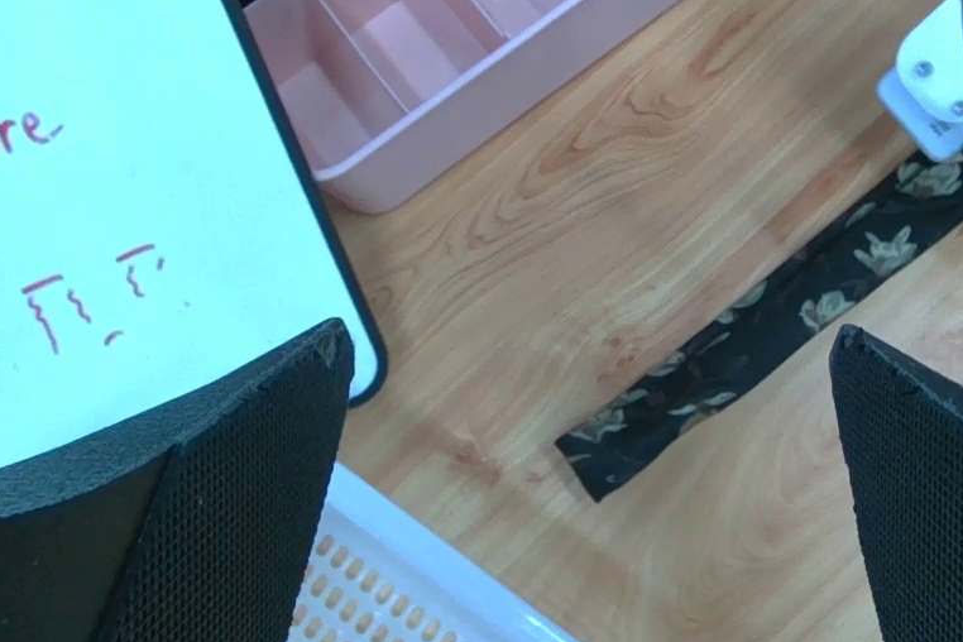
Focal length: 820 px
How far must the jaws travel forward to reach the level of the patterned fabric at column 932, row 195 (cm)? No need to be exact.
approximately 21 cm
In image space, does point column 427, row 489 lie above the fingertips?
no
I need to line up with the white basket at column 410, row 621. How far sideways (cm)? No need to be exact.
left 9 cm
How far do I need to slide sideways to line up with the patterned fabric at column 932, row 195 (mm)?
right 172 mm
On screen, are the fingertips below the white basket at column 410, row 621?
no
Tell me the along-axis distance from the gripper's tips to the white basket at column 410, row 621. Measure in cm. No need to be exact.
approximately 3 cm
